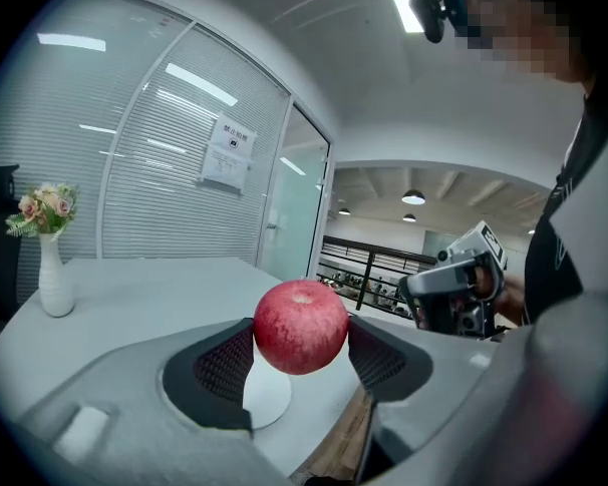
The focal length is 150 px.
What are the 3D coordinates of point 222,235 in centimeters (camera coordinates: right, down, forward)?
(-59.0, -5.1, 101.8)

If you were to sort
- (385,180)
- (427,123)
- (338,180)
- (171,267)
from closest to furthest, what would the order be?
(171,267) → (427,123) → (385,180) → (338,180)

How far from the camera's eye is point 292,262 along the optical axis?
194.6 cm

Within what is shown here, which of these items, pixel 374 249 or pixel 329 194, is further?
pixel 329 194

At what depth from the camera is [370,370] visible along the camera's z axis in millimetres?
61

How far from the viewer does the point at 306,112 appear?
1422 millimetres

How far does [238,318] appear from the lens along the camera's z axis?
0.395 metres

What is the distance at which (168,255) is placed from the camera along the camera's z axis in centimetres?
73.1

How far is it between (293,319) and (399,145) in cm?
233.8

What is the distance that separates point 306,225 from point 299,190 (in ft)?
1.537

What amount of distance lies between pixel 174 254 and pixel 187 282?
407mm

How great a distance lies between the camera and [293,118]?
1.406 m

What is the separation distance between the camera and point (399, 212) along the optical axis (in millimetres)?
4673

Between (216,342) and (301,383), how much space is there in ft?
0.931

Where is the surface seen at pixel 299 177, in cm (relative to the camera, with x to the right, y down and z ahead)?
(-5.7, -80.0, 176.7)

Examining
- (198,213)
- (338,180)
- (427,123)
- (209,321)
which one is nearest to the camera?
(209,321)

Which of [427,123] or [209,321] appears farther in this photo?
[427,123]

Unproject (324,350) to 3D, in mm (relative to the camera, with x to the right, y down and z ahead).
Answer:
(11, 61, 74)

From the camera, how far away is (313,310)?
0.272 feet

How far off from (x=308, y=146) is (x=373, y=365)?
2.130 m

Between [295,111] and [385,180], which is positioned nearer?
[295,111]

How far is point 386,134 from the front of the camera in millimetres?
1658

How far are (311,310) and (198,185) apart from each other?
42.41 inches
